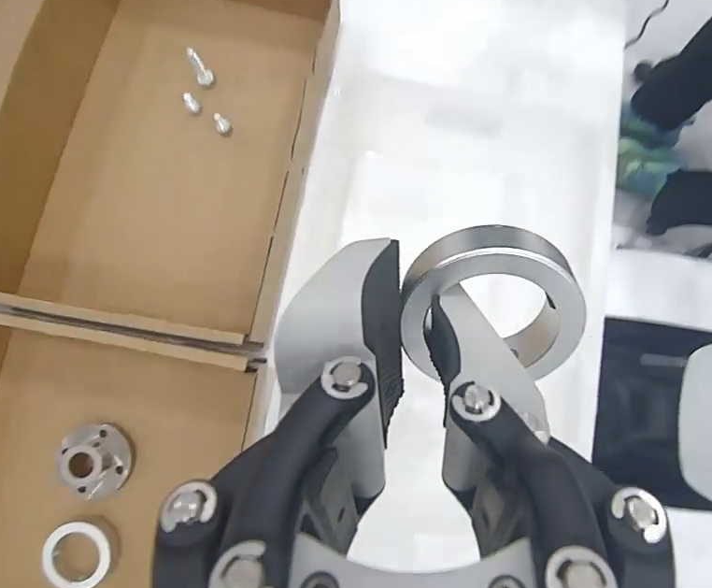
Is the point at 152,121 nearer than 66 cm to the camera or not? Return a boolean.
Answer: True
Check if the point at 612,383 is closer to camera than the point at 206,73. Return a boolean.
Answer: False
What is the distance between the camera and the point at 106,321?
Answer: About 31.4 cm.
